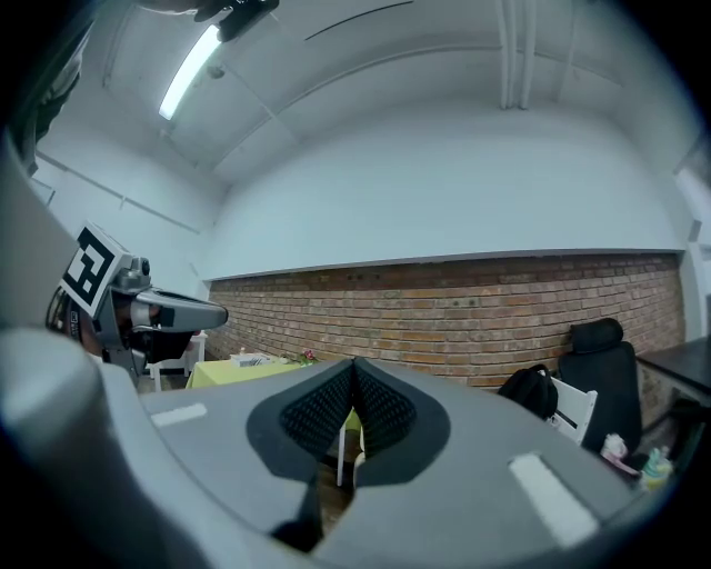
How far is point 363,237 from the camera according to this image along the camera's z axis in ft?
3.227

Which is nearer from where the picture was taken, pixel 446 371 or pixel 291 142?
pixel 446 371

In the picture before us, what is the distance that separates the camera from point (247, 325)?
4.826 feet

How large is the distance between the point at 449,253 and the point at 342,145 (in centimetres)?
137.3

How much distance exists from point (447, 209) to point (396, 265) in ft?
1.422

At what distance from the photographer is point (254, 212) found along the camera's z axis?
165.1 centimetres

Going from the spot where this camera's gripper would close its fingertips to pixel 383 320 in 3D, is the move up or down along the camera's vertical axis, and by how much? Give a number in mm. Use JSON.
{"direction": "down", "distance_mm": 196}

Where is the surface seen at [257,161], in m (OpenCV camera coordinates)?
(-1.437, -1.695, 1.945)

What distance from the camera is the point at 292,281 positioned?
133.1 cm

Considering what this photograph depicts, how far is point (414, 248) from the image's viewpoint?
0.842m

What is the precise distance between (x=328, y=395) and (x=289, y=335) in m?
1.298

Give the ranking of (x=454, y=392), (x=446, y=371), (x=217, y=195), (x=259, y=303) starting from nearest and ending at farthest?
(x=454, y=392) → (x=446, y=371) → (x=259, y=303) → (x=217, y=195)

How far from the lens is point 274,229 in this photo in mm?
1385

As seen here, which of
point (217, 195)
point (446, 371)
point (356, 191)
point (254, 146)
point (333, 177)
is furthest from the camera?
point (217, 195)

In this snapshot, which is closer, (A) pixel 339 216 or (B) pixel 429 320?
(B) pixel 429 320

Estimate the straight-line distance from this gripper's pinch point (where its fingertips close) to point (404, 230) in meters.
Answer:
0.886

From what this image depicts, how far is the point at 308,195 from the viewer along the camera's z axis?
1.311 meters

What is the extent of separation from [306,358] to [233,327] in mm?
1218

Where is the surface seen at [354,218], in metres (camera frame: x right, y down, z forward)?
(-0.007, -0.385, 1.046)

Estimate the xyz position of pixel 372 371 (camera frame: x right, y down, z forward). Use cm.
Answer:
(1.0, 5.4, 9.0)

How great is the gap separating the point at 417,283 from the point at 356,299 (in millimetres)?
389

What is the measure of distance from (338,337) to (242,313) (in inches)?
46.29

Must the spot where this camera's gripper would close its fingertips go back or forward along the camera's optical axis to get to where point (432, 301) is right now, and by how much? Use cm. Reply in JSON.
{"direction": "forward", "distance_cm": 76.5}

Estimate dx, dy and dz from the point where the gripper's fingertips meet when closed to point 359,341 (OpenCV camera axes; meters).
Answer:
(0.027, 0.335, 0.879)

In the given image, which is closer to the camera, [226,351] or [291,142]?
[226,351]

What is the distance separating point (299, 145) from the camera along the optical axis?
65.99 inches

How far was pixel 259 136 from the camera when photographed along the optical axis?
1.559 metres
